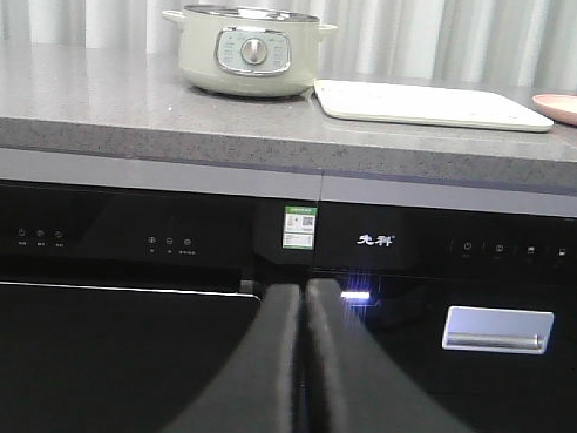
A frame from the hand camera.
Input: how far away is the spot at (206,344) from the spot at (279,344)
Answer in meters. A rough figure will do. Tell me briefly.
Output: Around 0.81 m, point to point.
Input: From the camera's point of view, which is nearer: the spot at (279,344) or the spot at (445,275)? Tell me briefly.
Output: The spot at (279,344), I think.
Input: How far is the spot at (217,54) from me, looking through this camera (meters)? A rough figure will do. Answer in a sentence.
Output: The depth is 0.89 m.
